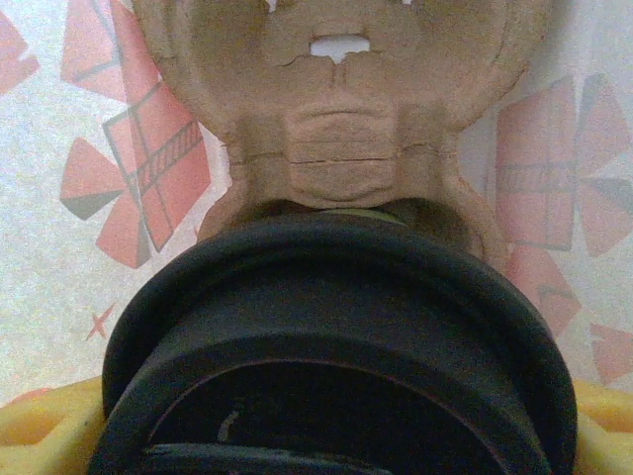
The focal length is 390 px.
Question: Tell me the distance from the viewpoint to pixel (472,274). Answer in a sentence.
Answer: Seen from the camera, pixel (472,274) lies at a depth of 6.6 centimetres.

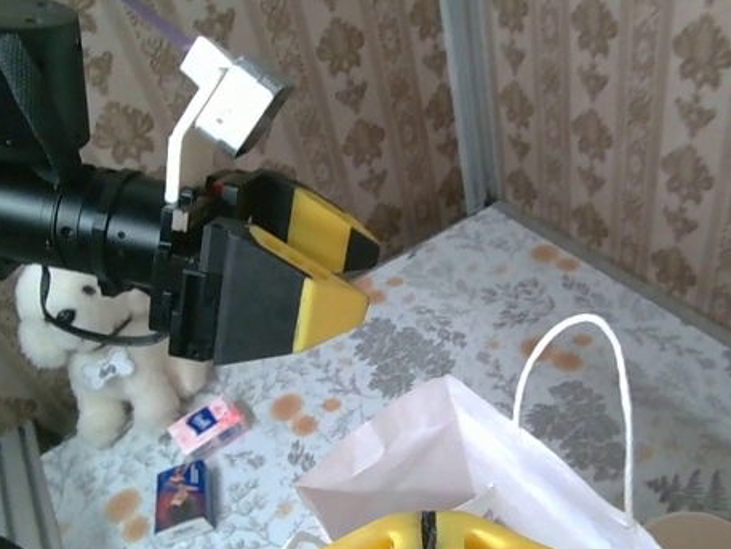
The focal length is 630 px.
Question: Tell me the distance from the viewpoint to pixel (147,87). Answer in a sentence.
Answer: Seen from the camera, pixel (147,87) lies at a depth of 72.0 centimetres.

